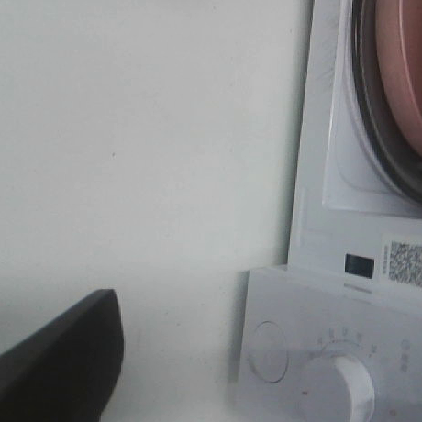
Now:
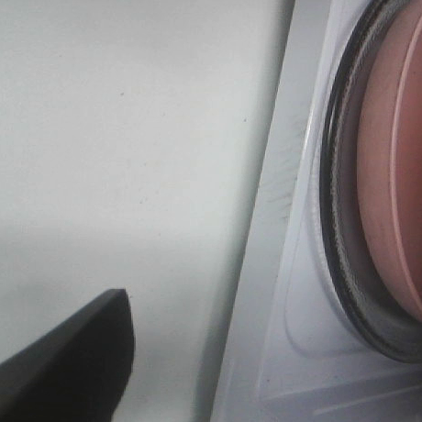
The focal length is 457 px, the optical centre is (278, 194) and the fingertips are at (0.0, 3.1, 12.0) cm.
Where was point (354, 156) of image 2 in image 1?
[374, 36]
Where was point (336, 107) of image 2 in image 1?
[358, 3]
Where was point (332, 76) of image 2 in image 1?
out of view
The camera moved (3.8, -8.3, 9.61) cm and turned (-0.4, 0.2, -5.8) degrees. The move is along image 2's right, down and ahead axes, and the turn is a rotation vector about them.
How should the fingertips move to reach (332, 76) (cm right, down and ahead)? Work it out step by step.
In image 1: out of view, so can't triangulate
Depth by eye ≈ 21.8 cm
Right of the camera = (x - centre x) × depth / focal length = (332 - 278) × 21.8 / 457 = 2.6 cm
Down from the camera = (y - centre y) × depth / focal length = (76 - 194) × 21.8 / 457 = -5.6 cm
From the fingertips = (right, down, depth) - fingertips = (2.6, -5.6, 21.8) - (0.0, 3.1, 12.0) = (2.6, -8.7, 9.8) cm
Between the fingers? no
